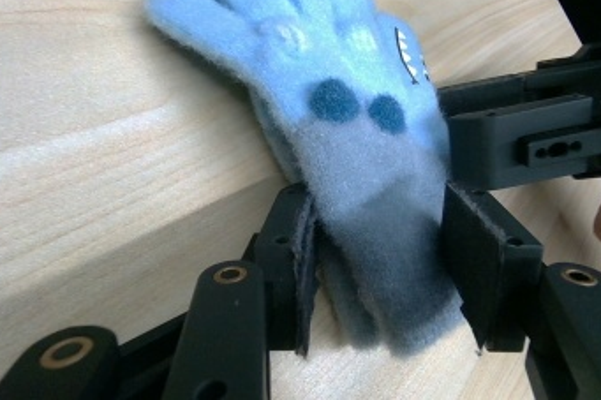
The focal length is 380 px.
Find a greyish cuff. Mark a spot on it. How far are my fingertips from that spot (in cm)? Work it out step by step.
Where the fingertips would meet: pixel (379, 214), depth: about 11.4 cm
Greyish cuff: pixel (388, 259), depth: about 8.4 cm
Forward = object depth - fingertip depth = 8.4 - 11.4 = -3.0 cm
Right of the fingertips: about -0.1 cm
Down from the fingertips: about 0.8 cm
Total distance = sqrt(forward^2 + right^2 + down^2) = sqrt((-3.0)^2 + (-0.1)^2 + 0.8^2) = 3.1 cm
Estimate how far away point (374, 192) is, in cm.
8.8
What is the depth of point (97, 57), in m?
0.092
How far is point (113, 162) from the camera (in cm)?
8.7
